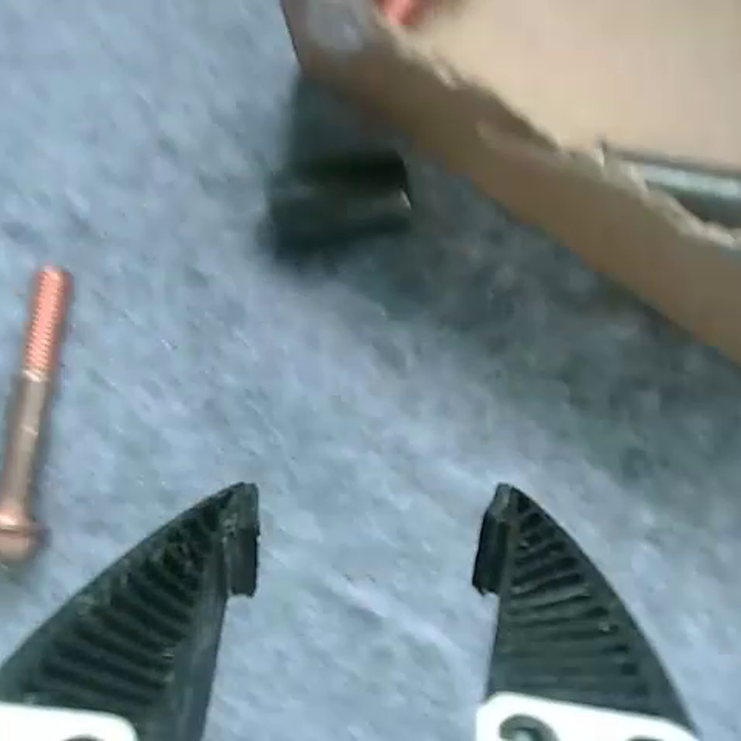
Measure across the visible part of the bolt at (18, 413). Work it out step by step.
Actual span ≈ 7.6 cm
Endpoints: (0, 564), (35, 273)
Span in the image = √((35 − 0)² + (564 − 273)²) = 293 px
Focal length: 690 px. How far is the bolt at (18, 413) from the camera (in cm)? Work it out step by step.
Depth = focal length × actual span / span in the image = 690 × 7.6 / 293 = 17.9 cm
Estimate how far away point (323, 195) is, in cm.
16.9
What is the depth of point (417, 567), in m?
0.173
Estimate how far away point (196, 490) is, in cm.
18.0
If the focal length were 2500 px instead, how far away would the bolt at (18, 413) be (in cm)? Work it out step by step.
Depth = focal length × actual span / span in the image = 2500 × 7.6 / 293 = 64.8 cm
